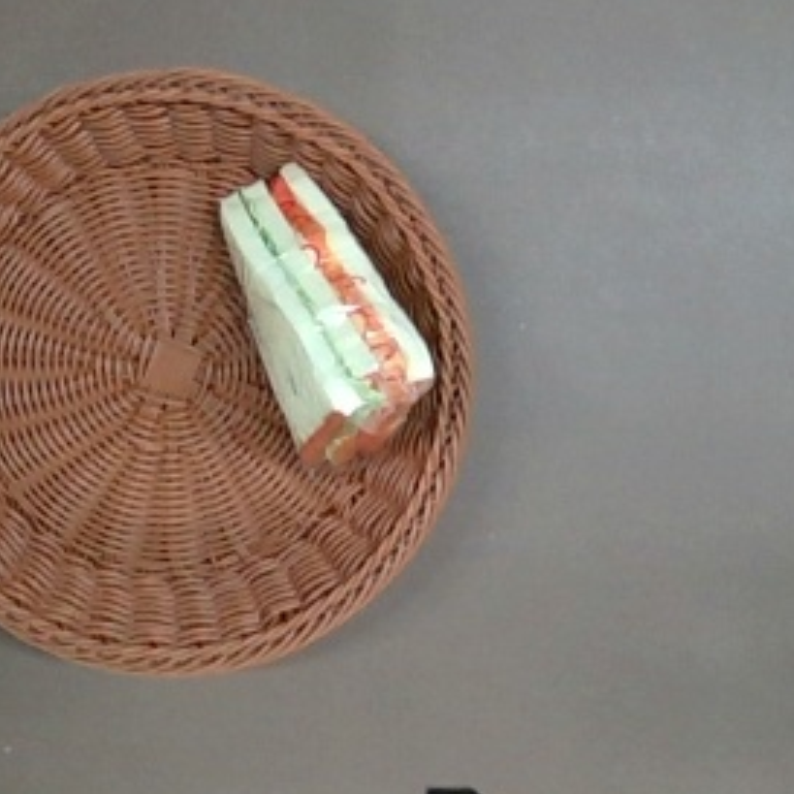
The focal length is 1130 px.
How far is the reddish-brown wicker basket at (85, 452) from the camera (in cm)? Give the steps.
Real span ≈ 28.8 cm
Opposite edges: (168, 74), (168, 673)
Apparent span = 673 − 74 = 599 px
Depth = focal length × real span ÷ apparent span = 1130 × 28.8 ÷ 599 = 54.3 cm
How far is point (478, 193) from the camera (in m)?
0.594
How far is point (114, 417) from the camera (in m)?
0.577
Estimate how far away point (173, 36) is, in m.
0.585
